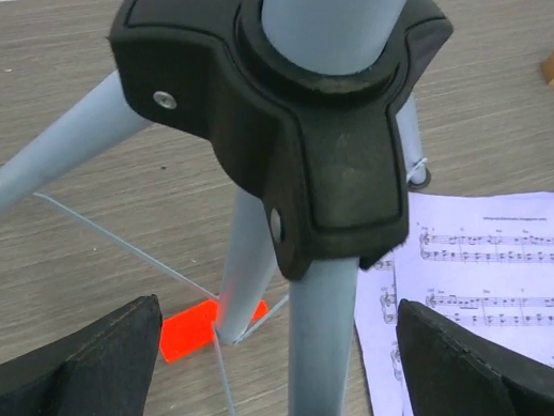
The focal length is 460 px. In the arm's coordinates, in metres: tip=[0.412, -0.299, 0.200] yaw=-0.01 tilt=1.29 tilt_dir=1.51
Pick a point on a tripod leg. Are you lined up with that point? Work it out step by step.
Tripod leg: at (321, 295)
Spot straight below the gripper: (275, 311)
Offset right in the image ≈ -0.001 m
Offset up in the image ≈ -0.016 m (measured parallel to the ground, though from here the point appears above the landing spot)
Image right, in the arm's axes = (cos(yaw), sin(yaw)) = (cos(-0.01), sin(-0.01)) = (1.000, -0.010)
Image up, in the arm's axes = (-sin(yaw), cos(yaw)) = (0.010, 1.000)
Move = offset right × image right + offset up × image up = -0.001 × (1.000, -0.010) + (-0.016) × (0.010, 1.000) = (-0.001, -0.016) m
Goal = tip + move = (0.412, -0.299) + (-0.001, -0.016) = (0.411, -0.315) m
Length of the move = √((-0.001)² + (-0.016)²) = 0.016 m
Lined up (within 0.02 m)? 0.016 < 0.02, so yes
